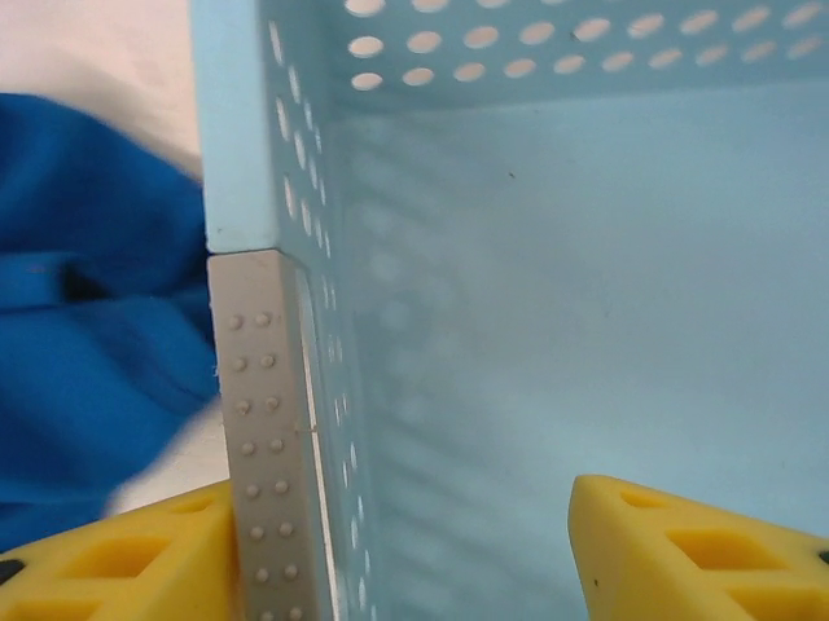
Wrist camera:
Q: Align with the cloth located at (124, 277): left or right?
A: For the cloth located at (124, 277), it's left.
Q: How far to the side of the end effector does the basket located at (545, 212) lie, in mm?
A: Approximately 43 mm right.
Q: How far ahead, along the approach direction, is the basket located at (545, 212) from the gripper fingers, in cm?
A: 9.6 cm or so.
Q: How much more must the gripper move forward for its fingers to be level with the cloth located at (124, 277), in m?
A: Still 0.069 m.
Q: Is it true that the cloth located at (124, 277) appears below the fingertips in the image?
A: No.
